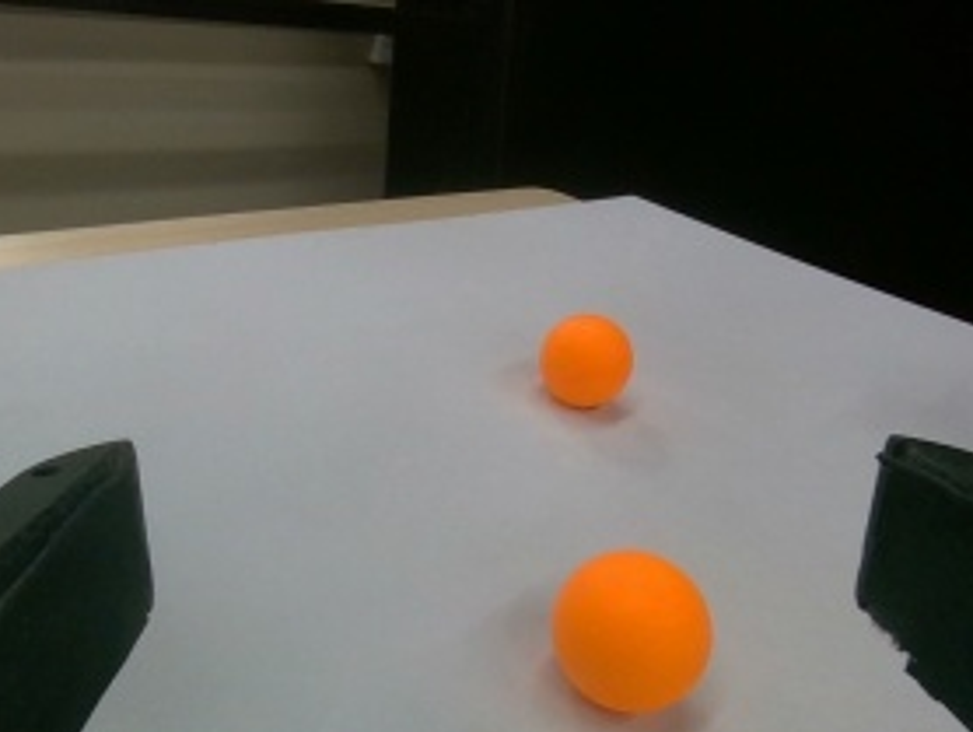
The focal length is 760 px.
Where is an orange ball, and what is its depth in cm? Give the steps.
Position in the image: (631, 621)
Edge pixels: (633, 551), (633, 712)
Size in the image = 712 - 551 = 161 px
Real size ~ 3.8 cm
Distance from the camera = focal length * real size / size in the image = 760 * 3.8 / 161 = 17.9 cm
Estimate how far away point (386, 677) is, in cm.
19.3
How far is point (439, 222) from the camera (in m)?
0.514
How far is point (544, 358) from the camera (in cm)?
32.3
